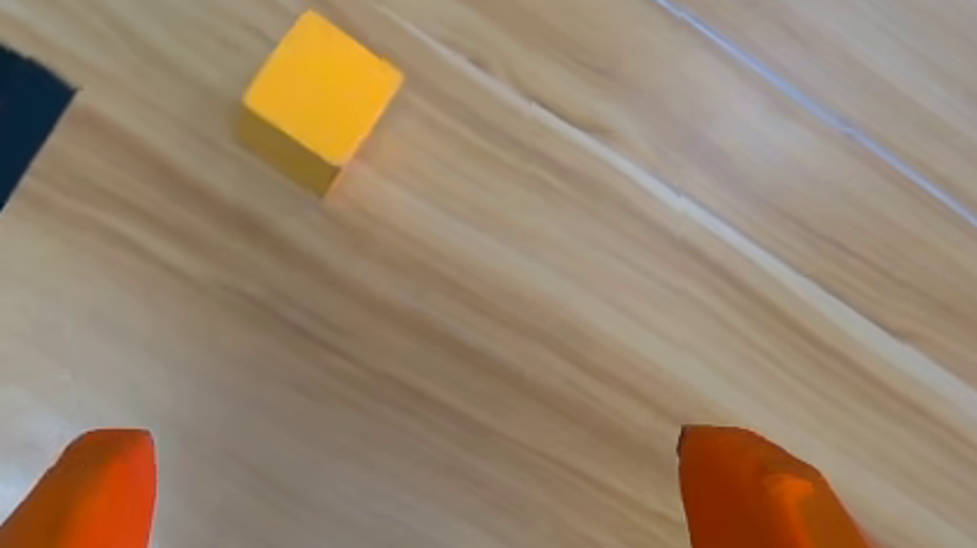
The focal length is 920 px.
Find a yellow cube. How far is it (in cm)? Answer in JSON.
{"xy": [322, 87], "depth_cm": 29.3}
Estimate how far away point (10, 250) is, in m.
0.31
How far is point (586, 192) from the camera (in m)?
0.35
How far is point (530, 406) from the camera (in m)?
0.35
